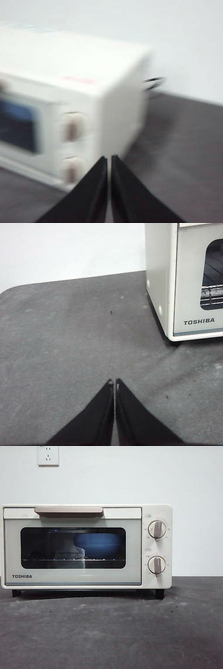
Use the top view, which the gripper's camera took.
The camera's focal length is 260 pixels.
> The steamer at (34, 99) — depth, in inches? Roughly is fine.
14 inches.
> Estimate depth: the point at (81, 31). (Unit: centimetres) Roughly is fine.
I'd say 77 centimetres.
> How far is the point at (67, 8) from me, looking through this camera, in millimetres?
Estimated at 752 millimetres.
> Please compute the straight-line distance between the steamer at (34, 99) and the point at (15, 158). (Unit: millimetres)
Approximately 149 millimetres.
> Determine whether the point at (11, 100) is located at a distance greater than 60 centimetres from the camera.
No
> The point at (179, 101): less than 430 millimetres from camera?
No
